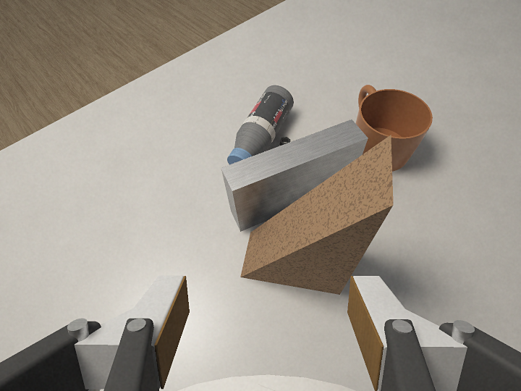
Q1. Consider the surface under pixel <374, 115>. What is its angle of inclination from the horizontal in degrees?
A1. Approx. 86°.

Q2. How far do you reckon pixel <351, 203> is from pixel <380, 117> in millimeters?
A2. Approx. 258 millimetres.

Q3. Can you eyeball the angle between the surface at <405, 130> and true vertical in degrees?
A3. Approx. 4°.

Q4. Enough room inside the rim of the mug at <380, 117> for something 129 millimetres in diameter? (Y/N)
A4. N.

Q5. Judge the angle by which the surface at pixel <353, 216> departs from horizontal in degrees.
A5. Approx. 60°.

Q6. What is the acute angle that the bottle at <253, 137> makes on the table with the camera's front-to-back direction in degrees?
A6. Approx. 28°.

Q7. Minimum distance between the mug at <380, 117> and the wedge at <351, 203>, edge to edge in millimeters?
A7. Approx. 112 millimetres.

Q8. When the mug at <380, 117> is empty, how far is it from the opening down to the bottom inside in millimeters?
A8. Approx. 61 millimetres.

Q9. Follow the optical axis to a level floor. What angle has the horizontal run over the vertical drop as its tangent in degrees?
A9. Approx. 33°.

